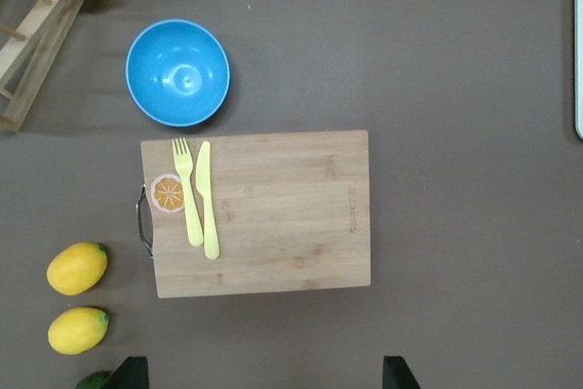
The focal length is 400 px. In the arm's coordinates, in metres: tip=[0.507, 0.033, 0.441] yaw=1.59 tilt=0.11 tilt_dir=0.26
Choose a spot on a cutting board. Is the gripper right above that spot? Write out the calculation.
Cutting board: pixel (292, 195)
Going straight down, the gripper lands at: (276, 199)
Offset right in the image ≈ 0.022 m
Offset up in the image ≈ 0.007 m
Image right, in the arm's axes = (cos(yaw), sin(yaw)) = (cos(1.59), sin(1.59)) = (-0.019, 1.000)
Image up, in the arm's axes = (-sin(yaw), cos(yaw)) = (-1.000, -0.019)
Move = offset right * image right + offset up * image up = 0.022 * (-0.019, 1.000) + 0.007 * (-1.000, -0.019) = (-0.007, 0.022) m
Goal = tip + move = (0.507, 0.033) + (-0.007, 0.022) = (0.500, 0.055) m
Distance to move = sqrt((-0.007)^2 + 0.022^2) = 0.023 m
Lined up (within 0.02 m)? 0.023 >= 0.02, so no
